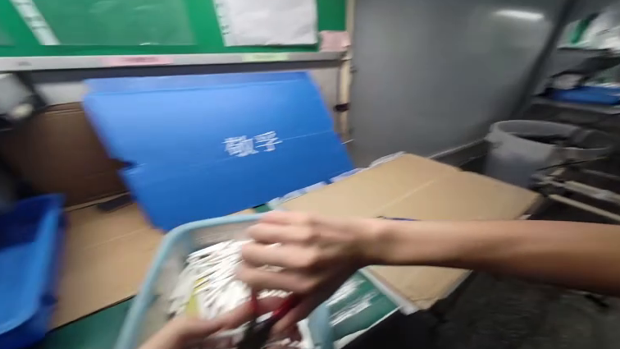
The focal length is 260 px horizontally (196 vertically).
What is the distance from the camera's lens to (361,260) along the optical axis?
9.36 inches

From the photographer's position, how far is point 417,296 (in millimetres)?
381

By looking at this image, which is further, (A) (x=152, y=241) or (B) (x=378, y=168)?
(B) (x=378, y=168)

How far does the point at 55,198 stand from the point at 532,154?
6.705 feet

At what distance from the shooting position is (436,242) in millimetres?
226

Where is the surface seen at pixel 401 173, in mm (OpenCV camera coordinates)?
(251, -3, 700)

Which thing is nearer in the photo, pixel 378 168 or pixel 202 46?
pixel 202 46

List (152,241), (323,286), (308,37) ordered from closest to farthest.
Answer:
(323,286) < (152,241) < (308,37)

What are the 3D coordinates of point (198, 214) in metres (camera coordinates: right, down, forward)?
(-0.230, 0.111, 0.572)

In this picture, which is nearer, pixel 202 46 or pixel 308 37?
pixel 202 46

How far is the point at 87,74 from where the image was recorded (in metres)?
0.505

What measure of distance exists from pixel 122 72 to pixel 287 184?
1.435ft

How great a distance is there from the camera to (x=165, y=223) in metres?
0.555

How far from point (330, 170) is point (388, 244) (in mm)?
473

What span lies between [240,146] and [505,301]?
1.575 m

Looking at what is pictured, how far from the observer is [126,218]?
0.573 m

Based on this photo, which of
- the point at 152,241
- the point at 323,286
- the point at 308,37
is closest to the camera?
the point at 323,286

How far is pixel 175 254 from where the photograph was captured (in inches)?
16.60

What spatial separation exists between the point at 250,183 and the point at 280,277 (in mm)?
425

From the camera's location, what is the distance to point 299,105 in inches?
27.14

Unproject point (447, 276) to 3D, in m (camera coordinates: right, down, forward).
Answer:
(0.220, 0.216, 0.411)

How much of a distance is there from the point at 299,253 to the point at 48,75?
617 millimetres

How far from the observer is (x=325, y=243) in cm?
21.8
